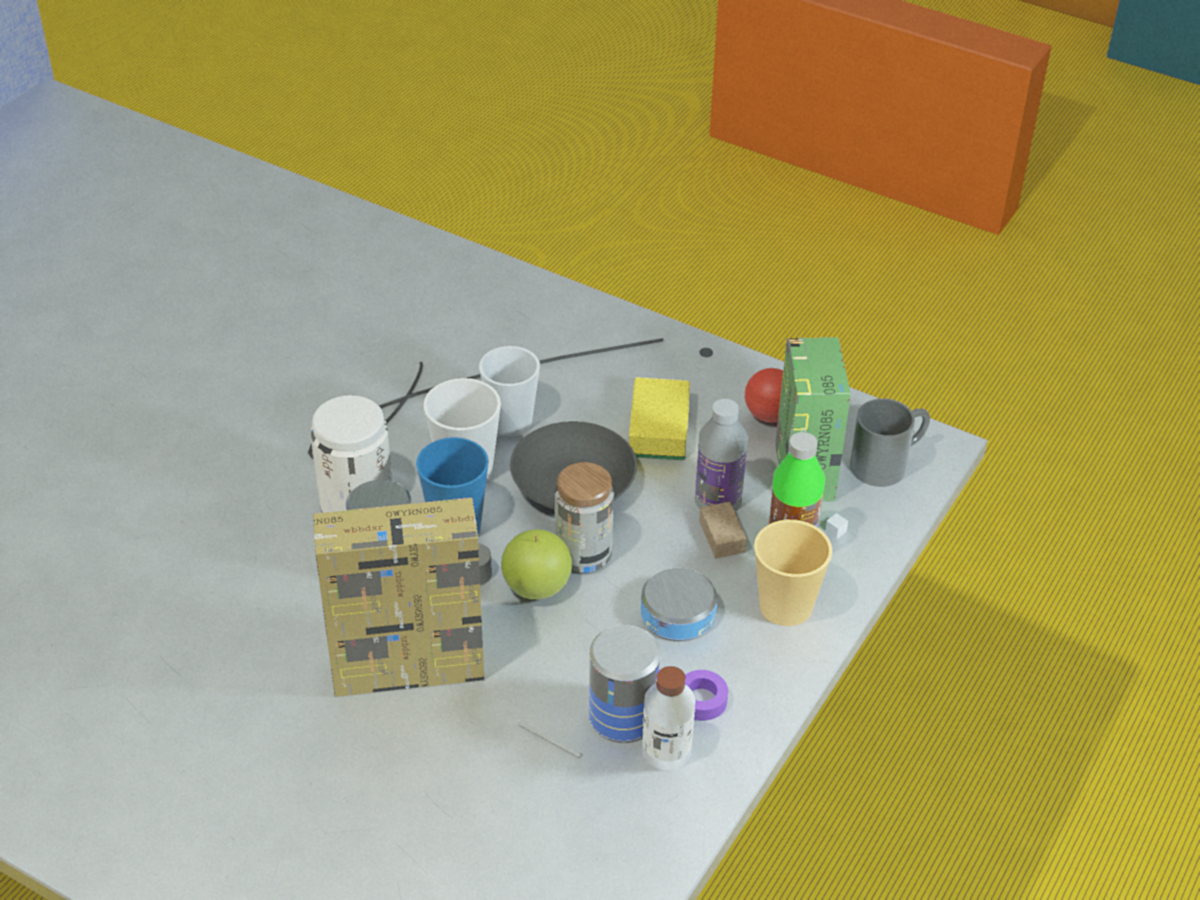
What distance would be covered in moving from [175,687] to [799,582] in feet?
2.262

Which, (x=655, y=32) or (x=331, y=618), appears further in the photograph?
(x=655, y=32)

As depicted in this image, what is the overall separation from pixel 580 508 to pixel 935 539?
1.448m

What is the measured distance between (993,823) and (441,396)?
1.260 meters

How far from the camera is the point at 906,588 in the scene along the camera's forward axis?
3.287m

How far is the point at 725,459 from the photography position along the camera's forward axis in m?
2.153

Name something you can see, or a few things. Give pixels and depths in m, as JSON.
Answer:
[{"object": "bottle", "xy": [668, 720], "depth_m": 1.890}, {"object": "cube", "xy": [836, 526], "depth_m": 2.184}]

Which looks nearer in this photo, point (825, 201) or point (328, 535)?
point (328, 535)

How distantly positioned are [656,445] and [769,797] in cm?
90.8

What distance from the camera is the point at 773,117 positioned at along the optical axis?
13.654 ft

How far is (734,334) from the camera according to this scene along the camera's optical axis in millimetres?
3785

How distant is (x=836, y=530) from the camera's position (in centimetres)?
218.6

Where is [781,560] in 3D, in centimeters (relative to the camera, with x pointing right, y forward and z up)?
(20.6, 210.9, -12.6)

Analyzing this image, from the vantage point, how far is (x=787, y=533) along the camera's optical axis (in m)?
2.087

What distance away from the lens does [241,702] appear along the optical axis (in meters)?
2.006

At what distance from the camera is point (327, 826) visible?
74.47 inches

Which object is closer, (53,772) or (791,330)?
(53,772)

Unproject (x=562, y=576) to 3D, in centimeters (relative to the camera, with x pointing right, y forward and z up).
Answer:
(-4.2, 208.5, -14.2)
